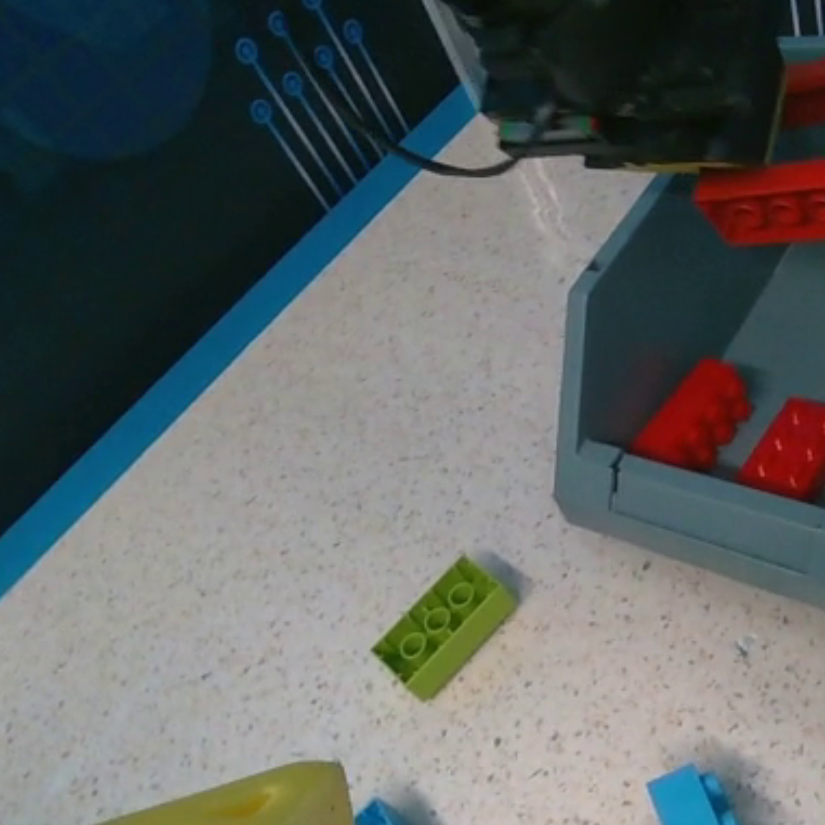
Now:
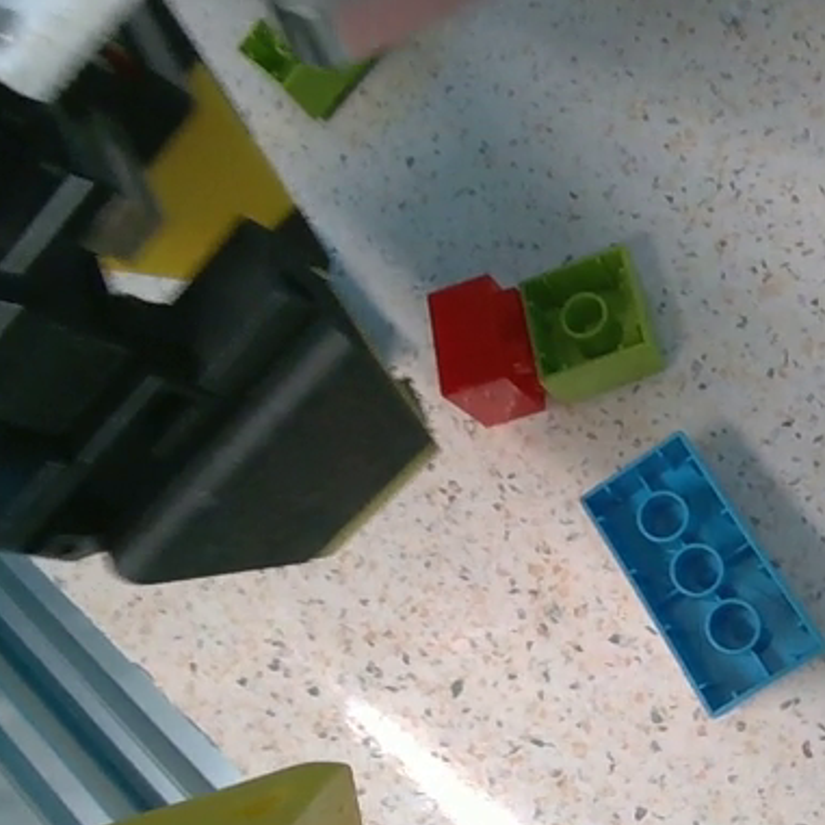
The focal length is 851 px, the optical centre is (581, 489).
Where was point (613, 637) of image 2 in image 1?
out of view
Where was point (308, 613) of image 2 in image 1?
out of view
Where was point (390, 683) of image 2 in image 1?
out of view
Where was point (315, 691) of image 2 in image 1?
out of view
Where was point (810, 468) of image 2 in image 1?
out of view
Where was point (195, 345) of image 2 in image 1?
moved
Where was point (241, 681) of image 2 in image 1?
out of view
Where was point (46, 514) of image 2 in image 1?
moved
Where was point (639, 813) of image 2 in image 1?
out of view
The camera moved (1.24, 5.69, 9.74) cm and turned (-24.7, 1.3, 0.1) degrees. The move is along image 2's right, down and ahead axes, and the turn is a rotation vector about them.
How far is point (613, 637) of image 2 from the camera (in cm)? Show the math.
Same point in image 1: out of view, so can't triangulate
Depth ≈ 23.1 cm
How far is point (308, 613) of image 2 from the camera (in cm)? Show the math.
Same point in image 1: out of view, so can't triangulate
Depth ≈ 26.2 cm
